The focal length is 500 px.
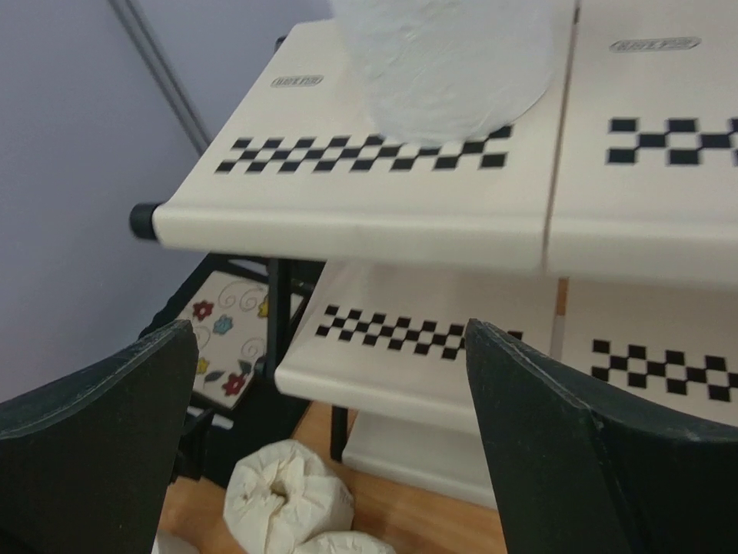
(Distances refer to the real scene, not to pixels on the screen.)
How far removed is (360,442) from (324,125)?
0.41 meters

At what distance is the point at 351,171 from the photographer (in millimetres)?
284

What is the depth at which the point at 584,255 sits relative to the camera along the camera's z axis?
215mm

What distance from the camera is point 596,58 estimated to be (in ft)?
0.97

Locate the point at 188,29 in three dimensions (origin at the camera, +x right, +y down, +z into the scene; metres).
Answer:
(-0.273, -0.374, 0.724)

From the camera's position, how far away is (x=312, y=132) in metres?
0.32

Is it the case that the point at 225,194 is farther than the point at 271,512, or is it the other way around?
the point at 271,512

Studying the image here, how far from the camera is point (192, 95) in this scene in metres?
0.83

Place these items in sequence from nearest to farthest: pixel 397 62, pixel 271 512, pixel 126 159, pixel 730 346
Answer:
pixel 397 62, pixel 730 346, pixel 271 512, pixel 126 159

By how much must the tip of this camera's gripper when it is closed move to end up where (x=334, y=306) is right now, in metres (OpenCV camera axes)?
(-0.023, 0.013, 0.343)

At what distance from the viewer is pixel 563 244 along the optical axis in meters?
0.22

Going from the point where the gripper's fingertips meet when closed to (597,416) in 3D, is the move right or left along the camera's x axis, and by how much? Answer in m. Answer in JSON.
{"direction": "right", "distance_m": 0.047}

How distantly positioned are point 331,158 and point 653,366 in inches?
11.15

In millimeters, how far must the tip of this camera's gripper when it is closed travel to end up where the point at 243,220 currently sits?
152

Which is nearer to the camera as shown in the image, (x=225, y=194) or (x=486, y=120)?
(x=486, y=120)

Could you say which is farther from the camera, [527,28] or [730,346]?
[730,346]

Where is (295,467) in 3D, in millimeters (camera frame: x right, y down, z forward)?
(-76, 196, 507)

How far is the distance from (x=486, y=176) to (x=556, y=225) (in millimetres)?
50

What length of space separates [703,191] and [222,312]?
28.32 inches

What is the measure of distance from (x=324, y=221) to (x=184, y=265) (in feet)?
2.55

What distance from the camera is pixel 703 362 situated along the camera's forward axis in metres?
0.38

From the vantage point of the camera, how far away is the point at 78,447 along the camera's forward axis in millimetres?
79

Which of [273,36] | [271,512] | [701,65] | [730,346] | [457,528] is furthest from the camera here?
[273,36]

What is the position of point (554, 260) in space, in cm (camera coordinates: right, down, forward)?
(8.0, -0.7, 22.0)

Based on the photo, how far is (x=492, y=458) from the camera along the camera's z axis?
0.411ft

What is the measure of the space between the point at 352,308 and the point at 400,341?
0.206 feet

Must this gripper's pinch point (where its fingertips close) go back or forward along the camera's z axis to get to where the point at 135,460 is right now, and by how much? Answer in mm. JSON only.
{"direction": "back", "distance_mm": 47}
